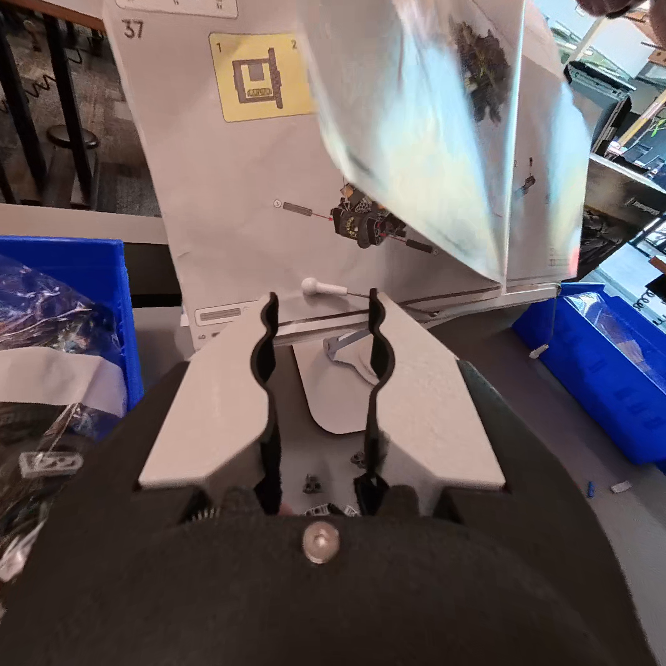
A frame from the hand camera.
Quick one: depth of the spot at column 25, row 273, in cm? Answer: 21.0
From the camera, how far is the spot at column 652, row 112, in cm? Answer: 449.8
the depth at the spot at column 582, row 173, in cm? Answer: 36.4
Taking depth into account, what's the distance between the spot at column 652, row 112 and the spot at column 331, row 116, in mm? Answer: 7020
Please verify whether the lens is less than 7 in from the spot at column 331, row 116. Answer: yes
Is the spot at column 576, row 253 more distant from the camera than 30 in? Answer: no
